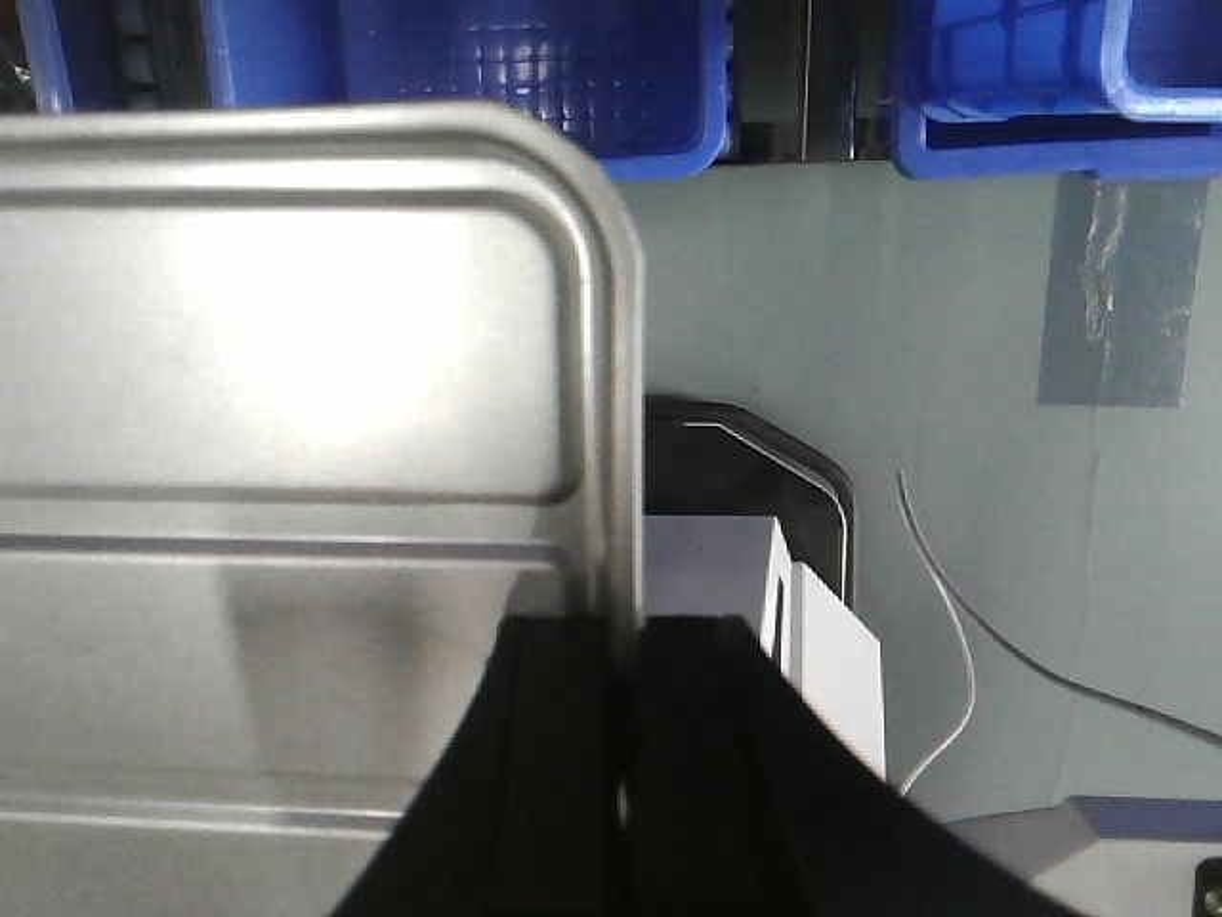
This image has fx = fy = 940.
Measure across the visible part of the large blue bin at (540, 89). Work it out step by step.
Real size ≈ 32.0 cm
Opposite edges: (210, 89), (726, 89)
Apparent size = 726 − 210 = 516 px
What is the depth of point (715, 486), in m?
1.063
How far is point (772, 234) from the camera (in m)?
0.980
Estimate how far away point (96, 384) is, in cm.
13.5
